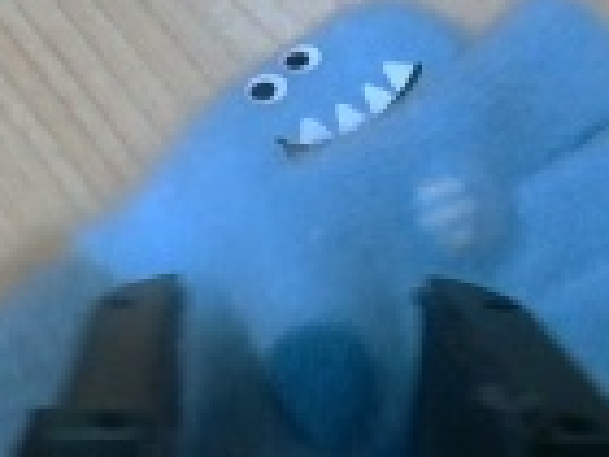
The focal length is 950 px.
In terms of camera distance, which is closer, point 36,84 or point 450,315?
point 450,315

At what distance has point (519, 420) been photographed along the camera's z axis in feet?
0.243

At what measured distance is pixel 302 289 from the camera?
0.325ft

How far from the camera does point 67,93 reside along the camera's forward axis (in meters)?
0.152

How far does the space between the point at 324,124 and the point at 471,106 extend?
2.3 cm

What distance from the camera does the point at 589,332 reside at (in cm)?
10.2

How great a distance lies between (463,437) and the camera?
83mm

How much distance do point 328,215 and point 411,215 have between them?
11 millimetres

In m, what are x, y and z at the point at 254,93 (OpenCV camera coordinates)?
(-0.007, -0.017, 0.123)

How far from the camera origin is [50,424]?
0.073 metres

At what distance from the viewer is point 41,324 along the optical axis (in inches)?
3.97

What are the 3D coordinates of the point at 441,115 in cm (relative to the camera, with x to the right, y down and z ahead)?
(1.8, -1.5, 13.0)

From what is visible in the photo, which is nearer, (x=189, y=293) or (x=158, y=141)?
(x=189, y=293)

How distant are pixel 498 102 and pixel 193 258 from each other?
0.167 feet

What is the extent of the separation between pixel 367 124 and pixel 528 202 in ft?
0.077

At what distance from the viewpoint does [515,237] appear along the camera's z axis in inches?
4.50

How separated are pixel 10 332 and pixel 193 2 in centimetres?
7.7

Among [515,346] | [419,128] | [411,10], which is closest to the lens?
[515,346]

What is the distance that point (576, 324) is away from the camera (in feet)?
0.333

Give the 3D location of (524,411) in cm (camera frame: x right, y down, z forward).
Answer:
(1.7, 1.4, 7.5)

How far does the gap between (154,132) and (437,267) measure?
0.062 meters

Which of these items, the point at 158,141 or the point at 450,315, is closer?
the point at 450,315

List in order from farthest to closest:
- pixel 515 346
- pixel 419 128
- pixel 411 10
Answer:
pixel 411 10, pixel 419 128, pixel 515 346
